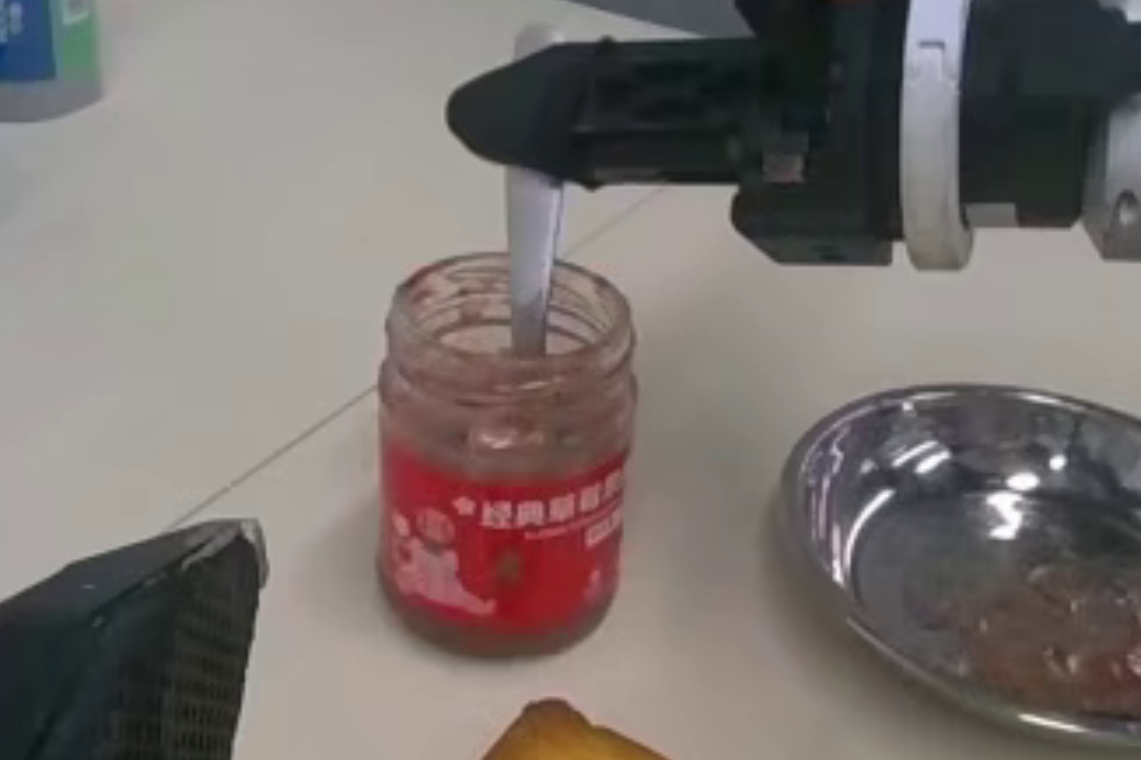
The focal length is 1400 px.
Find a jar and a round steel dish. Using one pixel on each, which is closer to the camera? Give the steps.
Jar: at (502, 446), depth ≈ 29.0 cm
Round steel dish: at (1009, 537), depth ≈ 37.5 cm
Depths: 29.0 < 37.5
Closer: jar
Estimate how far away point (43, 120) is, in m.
0.559
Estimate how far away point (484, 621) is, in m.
0.317
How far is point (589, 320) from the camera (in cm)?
30.5
